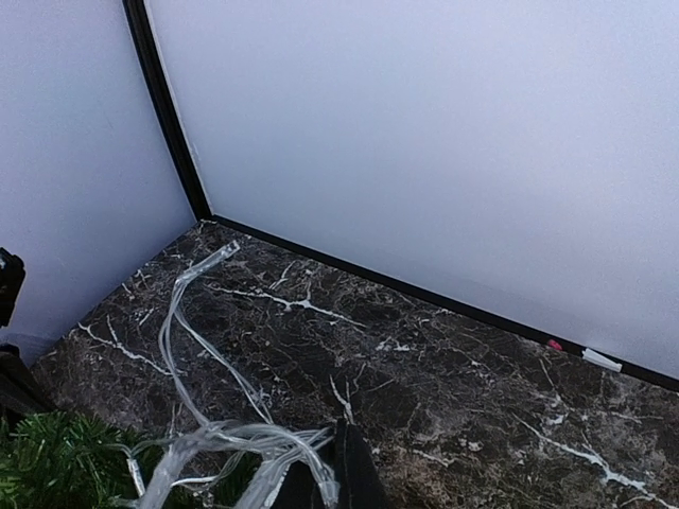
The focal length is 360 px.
- Now determine: the surface at (x=47, y=41) or the surface at (x=576, y=487), which is farther from the camera? Use a full sentence.
- Depth comparison of the surface at (x=47, y=41) and the surface at (x=576, y=487): the farther is the surface at (x=47, y=41).
- Now determine: the surface at (x=215, y=66) or the surface at (x=535, y=150), which is farther from the camera? Use a full sentence.
- Depth comparison of the surface at (x=215, y=66) and the surface at (x=535, y=150): the farther is the surface at (x=215, y=66).
- Now determine: the surface at (x=400, y=428) or the surface at (x=390, y=147), which is farther from the camera? Use a full sentence.
- Depth comparison of the surface at (x=400, y=428) and the surface at (x=390, y=147): the farther is the surface at (x=390, y=147).
